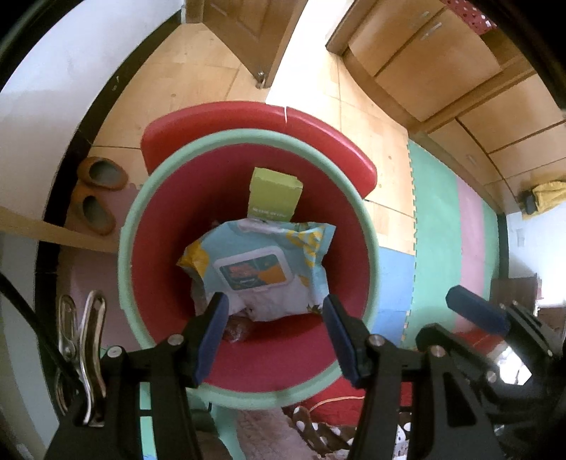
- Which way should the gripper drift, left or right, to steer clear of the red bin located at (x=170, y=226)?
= right
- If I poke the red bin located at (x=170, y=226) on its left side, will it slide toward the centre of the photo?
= yes
